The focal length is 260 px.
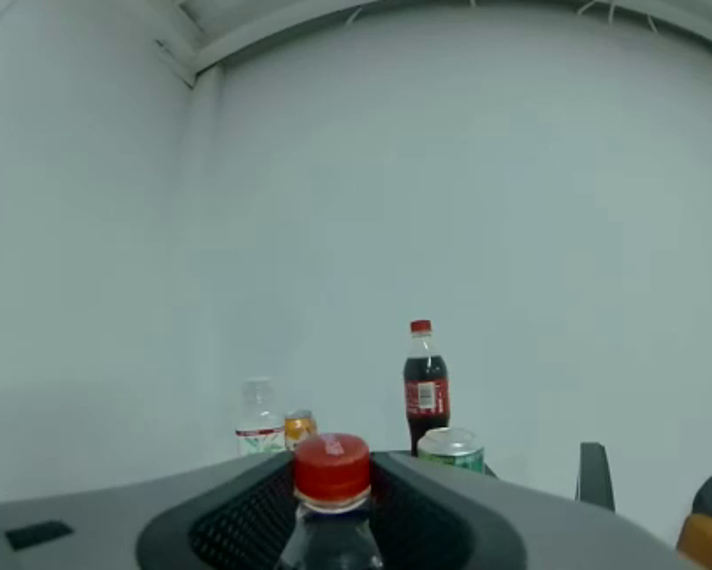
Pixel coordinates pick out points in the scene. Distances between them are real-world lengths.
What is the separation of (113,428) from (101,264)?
494 mm

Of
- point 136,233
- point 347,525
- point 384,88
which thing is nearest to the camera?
point 347,525

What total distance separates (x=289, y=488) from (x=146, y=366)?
91.4 cm

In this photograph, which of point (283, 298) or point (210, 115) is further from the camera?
point (210, 115)

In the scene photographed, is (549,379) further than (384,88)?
No

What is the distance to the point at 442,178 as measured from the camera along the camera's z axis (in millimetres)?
796

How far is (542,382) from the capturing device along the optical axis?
0.61 m

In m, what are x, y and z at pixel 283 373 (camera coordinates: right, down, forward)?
(-0.221, 0.270, 0.763)

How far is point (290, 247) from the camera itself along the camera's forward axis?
0.85 meters

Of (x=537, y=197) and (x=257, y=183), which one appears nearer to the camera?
(x=537, y=197)

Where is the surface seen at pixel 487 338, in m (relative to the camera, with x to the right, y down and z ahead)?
(0.360, 0.138, 0.675)

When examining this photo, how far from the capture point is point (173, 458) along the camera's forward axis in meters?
0.67

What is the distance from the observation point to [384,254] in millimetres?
783

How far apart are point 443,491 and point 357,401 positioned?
69.4cm

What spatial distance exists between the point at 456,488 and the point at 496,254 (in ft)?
2.50

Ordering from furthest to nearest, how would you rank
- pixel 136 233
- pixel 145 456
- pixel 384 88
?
pixel 384 88, pixel 136 233, pixel 145 456

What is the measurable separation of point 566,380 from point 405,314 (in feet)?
1.64

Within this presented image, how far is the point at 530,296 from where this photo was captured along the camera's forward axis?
672 mm

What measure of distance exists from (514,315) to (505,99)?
0.77 metres

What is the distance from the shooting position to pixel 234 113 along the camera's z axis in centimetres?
107.0

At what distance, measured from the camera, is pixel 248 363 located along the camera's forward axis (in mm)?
791

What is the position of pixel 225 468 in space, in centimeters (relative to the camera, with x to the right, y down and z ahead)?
(-4.6, 6.3, 7.3)

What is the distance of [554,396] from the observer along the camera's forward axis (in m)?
0.60
